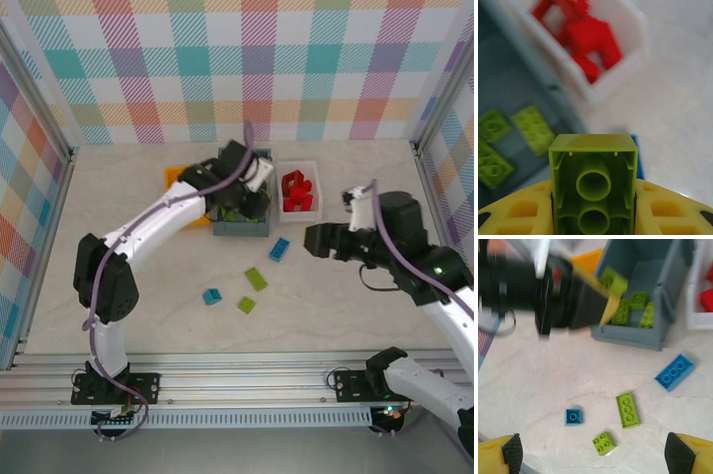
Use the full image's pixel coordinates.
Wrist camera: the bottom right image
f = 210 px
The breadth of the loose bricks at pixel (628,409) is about 34 mm.
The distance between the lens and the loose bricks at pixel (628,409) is 392 mm.
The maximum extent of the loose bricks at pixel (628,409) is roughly 62 mm.
